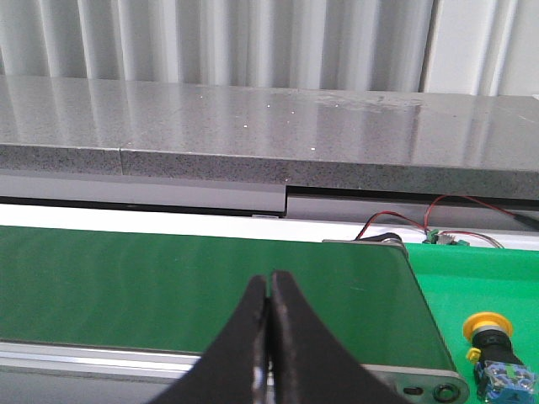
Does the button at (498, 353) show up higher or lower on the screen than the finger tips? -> lower
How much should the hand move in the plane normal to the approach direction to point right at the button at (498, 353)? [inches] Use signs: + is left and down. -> -6.5, 5.7
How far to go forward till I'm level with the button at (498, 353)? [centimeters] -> 14.2
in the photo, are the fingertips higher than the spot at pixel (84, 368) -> yes
